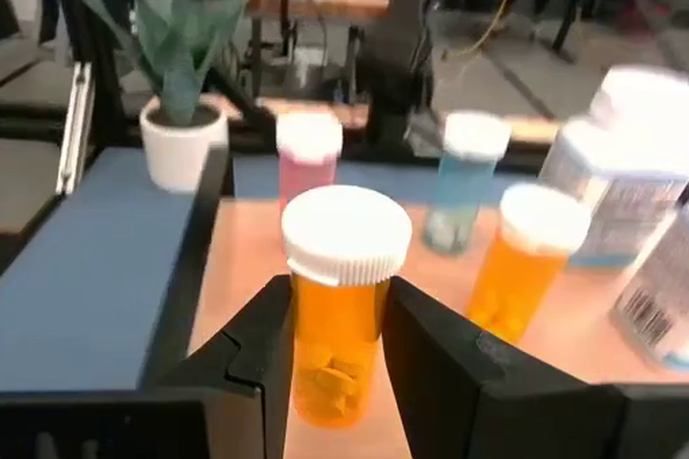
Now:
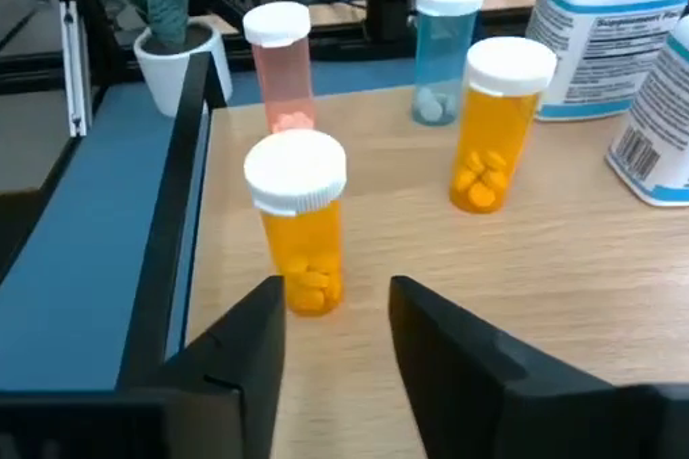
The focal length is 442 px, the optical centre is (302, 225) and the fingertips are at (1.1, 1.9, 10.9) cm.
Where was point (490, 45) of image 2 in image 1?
[525, 196]
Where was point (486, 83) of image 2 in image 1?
[520, 232]
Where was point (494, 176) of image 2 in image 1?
[510, 321]
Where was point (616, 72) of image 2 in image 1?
[625, 230]
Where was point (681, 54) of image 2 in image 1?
out of view
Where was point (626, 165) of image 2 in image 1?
[634, 327]
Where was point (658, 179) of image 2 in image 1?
[669, 348]
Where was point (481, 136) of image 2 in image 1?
[501, 278]
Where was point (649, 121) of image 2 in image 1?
[661, 288]
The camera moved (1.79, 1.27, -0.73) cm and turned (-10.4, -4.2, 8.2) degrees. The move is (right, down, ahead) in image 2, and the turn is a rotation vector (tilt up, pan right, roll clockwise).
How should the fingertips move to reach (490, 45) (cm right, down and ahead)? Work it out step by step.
Same point in image 1: (525, 196)
Lens distortion: small
Without the rotation = (525, 196) rotated by (10.4, 4.2, -8.2) degrees = (563, 74)
Disparity in x = 563 − 490 = 73 px
Pixels from centre = 563 − 302 = 261 px
Depth = (focal length × move right − pixels from centre × move ahead) / disparity = (442 × 1.79 − 261 × (-0.73)) / 73 = (791.18 − (-190.53)) / 73 = 981.71 / 73 = 13.4 cm
Right of the camera = (x − centre x) × depth / focal length = (490 − 302) × 13.4 / 442 = 5.7 cm
Down from the camera = (y − centre y) × depth / focal length = (45 − 225) × 13.4 / 442 = -5.5 cm
Offset = (right, down, depth) − fingertips = (5.7, -5.5, 13.4) − (1.1, 1.9, 10.9) = (4.6, -7.4, 2.5) cm
Would closing now pinch that exact spot? no
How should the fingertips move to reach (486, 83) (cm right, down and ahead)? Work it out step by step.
Same point in image 1: (520, 232)
Lens distortion: small
Without the rotation = (520, 232) rotated by (10.4, 4.2, -8.2) degrees = (560, 114)
Disparity in x = 560 − 486 = 74 px
Pixels from centre = 560 − 302 = 258 px
Depth = (focal length × move right − pixels from centre × move ahead) / disparity = (442 × 1.79 − 258 × (-0.73)) / 74 = (791.18 − (-188.34)) / 74 = 979.52 / 74 = 13.2 cm
Right of the camera = (x − centre x) × depth / focal length = (486 − 302) × 13.2 / 442 = 5.5 cm
Down from the camera = (y − centre y) × depth / focal length = (83 − 225) × 13.2 / 442 = -4.2 cm
Offset = (right, down, depth) − fingertips = (5.5, -4.2, 13.2) − (1.1, 1.9, 10.9) = (4.4, -6.1, 2.3) cm
Would closing now pinch that exact spot? no
